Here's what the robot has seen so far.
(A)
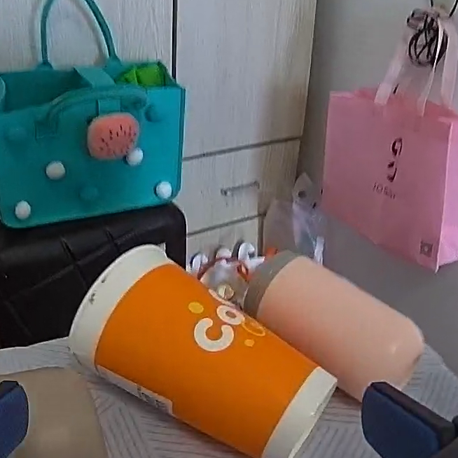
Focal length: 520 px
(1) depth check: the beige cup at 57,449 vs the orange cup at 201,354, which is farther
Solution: The orange cup.
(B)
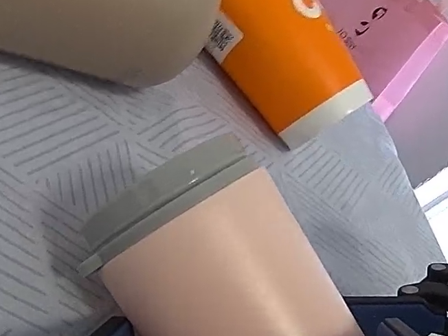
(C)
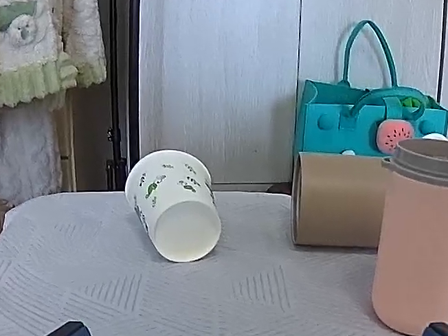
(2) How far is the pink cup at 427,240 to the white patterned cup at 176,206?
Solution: 7.0 in.
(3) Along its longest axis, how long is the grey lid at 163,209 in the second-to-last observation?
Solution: 2.1 in.
